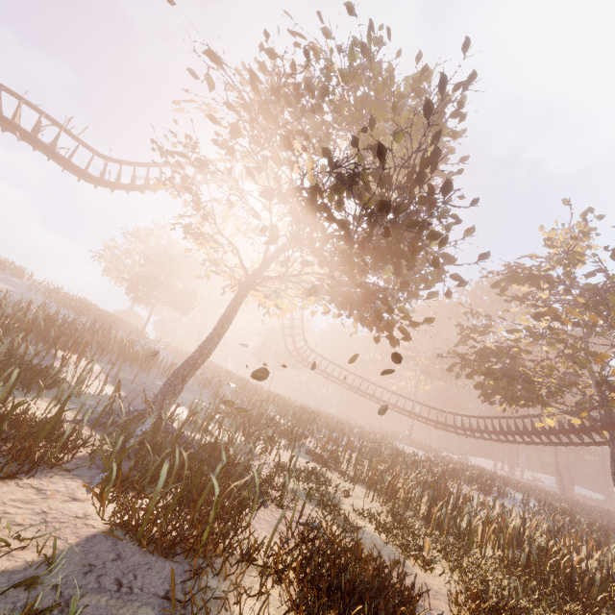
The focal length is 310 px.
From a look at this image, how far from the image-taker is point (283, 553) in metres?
5.41

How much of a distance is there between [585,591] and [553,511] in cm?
2160

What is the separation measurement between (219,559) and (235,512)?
28.5 inches

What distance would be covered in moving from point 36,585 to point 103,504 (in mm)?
1418

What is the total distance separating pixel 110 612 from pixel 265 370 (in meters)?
3.74

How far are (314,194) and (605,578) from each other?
16.3m

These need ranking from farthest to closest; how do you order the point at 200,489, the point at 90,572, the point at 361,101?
the point at 361,101 → the point at 200,489 → the point at 90,572

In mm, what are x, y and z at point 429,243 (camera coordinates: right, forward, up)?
(3277, 8289, 1723)

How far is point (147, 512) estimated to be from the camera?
4238mm

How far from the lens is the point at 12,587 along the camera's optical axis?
2.95 metres

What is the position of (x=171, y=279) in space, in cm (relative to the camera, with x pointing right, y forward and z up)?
(-1738, 3931, 362)

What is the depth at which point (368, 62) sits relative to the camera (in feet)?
32.2

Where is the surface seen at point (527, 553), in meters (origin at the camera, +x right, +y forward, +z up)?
(6.38, 8.93, -7.16)

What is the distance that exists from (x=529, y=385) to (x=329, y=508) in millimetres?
14496

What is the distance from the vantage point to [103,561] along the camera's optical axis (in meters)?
3.69

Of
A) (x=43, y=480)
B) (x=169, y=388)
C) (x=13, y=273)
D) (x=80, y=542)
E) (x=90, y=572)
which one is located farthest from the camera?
(x=13, y=273)

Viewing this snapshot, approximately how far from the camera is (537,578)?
8227mm

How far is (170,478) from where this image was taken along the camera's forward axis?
5.73 m

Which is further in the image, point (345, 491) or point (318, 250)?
point (345, 491)

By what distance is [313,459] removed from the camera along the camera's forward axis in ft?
44.6

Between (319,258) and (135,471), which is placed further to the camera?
(319,258)

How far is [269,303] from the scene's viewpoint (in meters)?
14.4

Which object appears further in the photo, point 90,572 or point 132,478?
point 132,478
